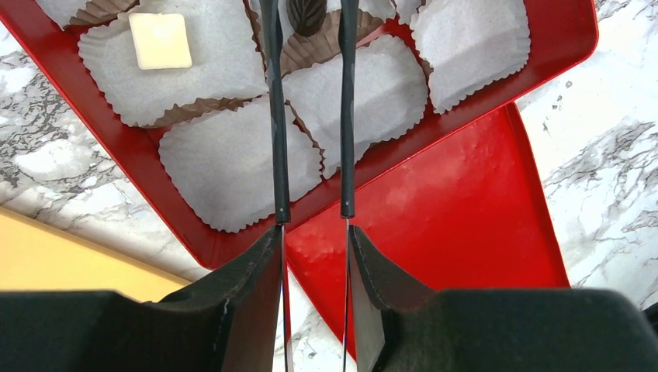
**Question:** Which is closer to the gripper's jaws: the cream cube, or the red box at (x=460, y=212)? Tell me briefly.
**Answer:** The cream cube is nearest.

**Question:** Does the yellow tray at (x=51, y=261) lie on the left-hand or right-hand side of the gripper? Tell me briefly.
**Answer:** left

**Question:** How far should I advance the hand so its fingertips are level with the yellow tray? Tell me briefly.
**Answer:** 0.8 inches in the pointing direction.

